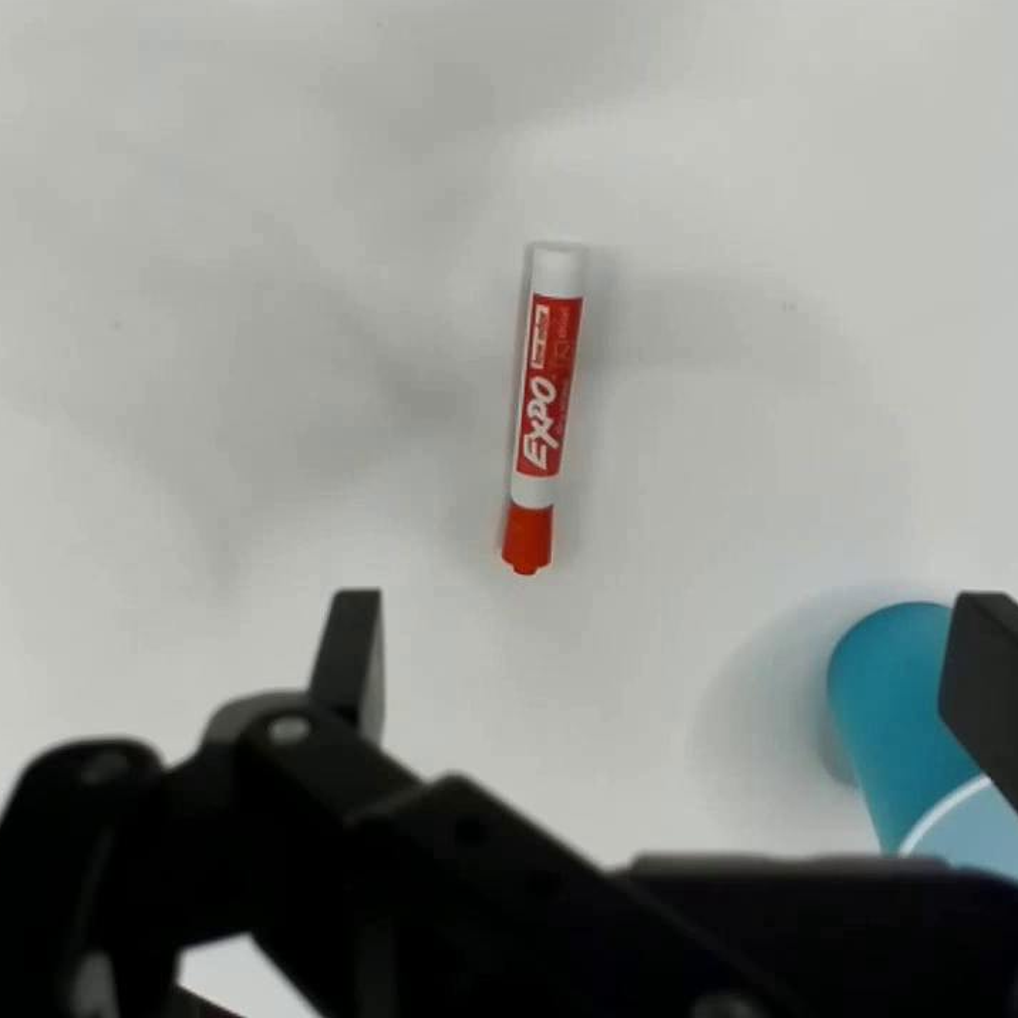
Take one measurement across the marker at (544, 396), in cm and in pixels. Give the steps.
Physical size ≈ 12.0 cm
Edge pixels: (529, 574), (557, 245)
Size in pixels = √((557 - 529)² + (574 - 245)²) = 330 px
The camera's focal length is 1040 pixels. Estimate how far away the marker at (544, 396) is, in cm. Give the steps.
Distance = focal length × physical size / size in pixels = 1040 × 12.0 / 330 = 37.8 cm
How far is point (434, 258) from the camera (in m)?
0.349
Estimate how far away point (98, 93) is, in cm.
32.5
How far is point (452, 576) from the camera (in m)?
0.399
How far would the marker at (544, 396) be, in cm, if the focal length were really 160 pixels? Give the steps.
Distance = focal length × physical size / size in pixels = 160 × 12.0 / 330 = 5.8 cm
